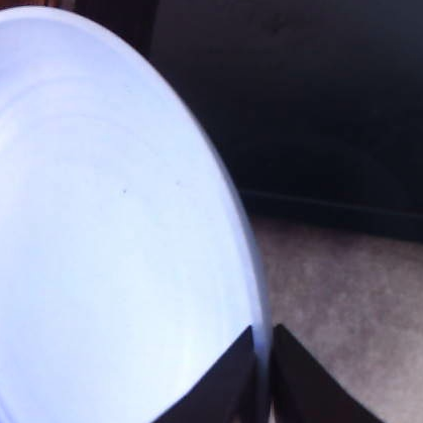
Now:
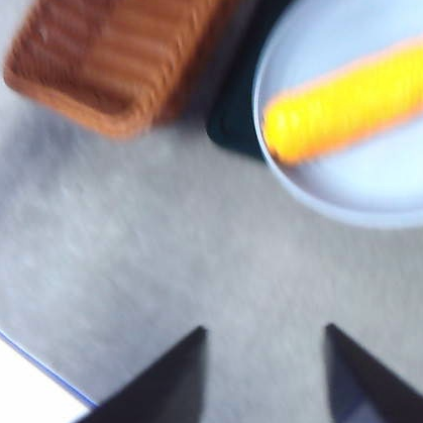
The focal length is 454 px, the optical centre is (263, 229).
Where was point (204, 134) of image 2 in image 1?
hidden
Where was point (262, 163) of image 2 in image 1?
hidden
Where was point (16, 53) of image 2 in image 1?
out of view
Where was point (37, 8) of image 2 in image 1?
out of view
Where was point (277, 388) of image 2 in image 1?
out of view
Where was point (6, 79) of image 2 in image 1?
out of view
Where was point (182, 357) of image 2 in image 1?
on the gripper
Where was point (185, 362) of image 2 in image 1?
on the gripper
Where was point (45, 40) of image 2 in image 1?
out of view
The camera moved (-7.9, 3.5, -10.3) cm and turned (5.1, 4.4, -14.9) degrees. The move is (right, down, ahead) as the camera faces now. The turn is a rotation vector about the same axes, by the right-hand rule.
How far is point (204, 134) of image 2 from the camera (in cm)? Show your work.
In image 1: hidden, so can't triangulate
Depth ≈ 37.6 cm
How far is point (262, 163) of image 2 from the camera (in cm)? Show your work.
In image 1: hidden, so can't triangulate
Depth ≈ 34.7 cm
